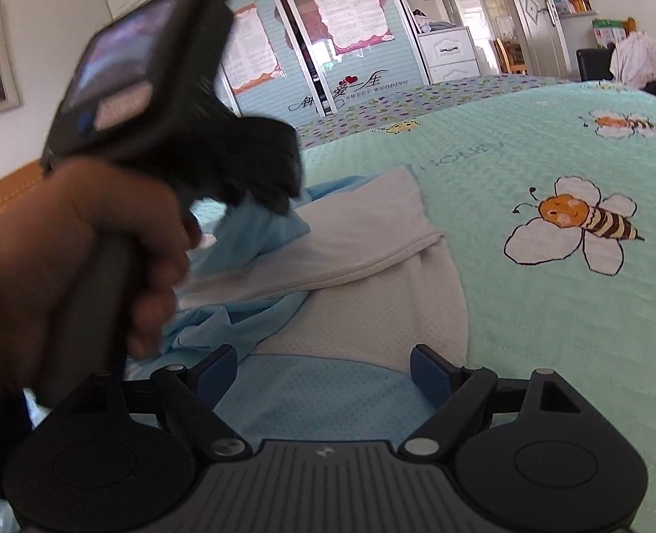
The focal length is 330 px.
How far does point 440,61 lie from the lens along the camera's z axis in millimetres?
1845

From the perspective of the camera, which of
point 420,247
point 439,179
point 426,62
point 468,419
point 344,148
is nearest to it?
point 468,419

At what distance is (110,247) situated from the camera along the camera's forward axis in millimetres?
97

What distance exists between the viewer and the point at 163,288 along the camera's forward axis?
0.378 feet

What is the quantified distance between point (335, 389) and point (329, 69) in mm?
2325

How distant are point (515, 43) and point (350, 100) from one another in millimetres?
3611

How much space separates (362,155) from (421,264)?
0.369 meters

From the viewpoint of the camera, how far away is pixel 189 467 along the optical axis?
46 millimetres

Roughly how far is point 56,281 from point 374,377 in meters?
0.133

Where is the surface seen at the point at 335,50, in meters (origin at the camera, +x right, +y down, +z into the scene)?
(0.048, -1.473, 1.906)

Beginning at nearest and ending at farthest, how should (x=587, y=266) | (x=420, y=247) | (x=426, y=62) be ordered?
(x=587, y=266), (x=420, y=247), (x=426, y=62)

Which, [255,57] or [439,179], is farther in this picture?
[255,57]

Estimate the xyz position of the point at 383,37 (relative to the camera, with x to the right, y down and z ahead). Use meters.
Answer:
(0.371, -1.545, 1.813)

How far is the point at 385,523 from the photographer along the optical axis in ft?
0.124

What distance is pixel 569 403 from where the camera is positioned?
61 millimetres

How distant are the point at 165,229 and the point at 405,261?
0.499 feet

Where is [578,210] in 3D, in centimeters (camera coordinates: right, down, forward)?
(18.6, -4.3, 19.0)

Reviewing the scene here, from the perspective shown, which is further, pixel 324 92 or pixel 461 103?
pixel 324 92

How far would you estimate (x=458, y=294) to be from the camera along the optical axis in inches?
6.70

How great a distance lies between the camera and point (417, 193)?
298mm

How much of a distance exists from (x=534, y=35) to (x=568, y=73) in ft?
1.957

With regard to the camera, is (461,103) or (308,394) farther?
(461,103)

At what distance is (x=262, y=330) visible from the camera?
19.6 centimetres
